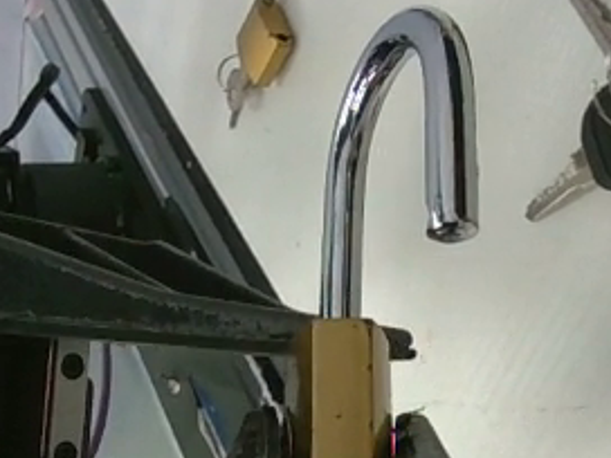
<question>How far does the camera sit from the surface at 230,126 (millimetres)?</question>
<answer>~448 mm</answer>
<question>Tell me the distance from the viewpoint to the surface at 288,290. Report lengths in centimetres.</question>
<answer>~40.4 cm</answer>
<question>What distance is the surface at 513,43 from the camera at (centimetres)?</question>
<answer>~26.8 cm</answer>
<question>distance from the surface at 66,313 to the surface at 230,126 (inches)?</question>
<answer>~12.1 in</answer>
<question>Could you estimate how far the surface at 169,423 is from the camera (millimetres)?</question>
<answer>~544 mm</answer>
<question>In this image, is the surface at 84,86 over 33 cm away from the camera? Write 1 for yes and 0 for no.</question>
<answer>1</answer>
